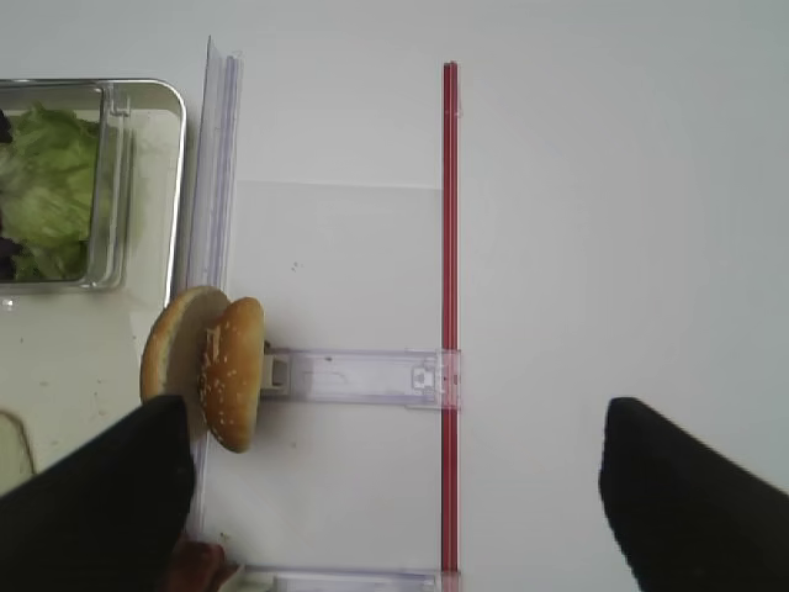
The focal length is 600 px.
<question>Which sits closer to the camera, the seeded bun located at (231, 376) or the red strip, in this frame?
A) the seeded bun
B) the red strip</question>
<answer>A)</answer>
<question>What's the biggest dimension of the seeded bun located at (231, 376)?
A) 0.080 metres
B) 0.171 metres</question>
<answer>A)</answer>
